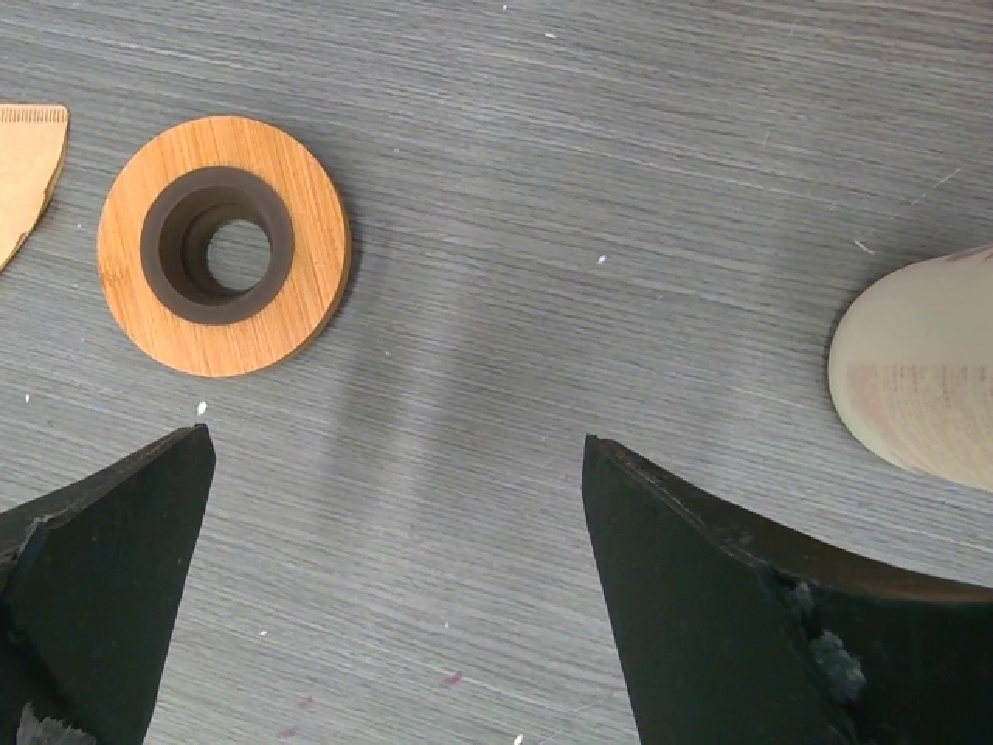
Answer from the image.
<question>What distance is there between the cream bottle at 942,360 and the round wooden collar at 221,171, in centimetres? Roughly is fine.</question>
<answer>The distance separating the cream bottle at 942,360 and the round wooden collar at 221,171 is roughly 24 cm.</answer>
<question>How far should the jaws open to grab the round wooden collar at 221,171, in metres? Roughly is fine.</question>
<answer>Measured across, the round wooden collar at 221,171 comes to 0.10 m.</answer>
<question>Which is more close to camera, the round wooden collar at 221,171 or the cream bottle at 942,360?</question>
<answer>In the comparison between the round wooden collar at 221,171 and the cream bottle at 942,360, the closer to the camera is the cream bottle.</answer>
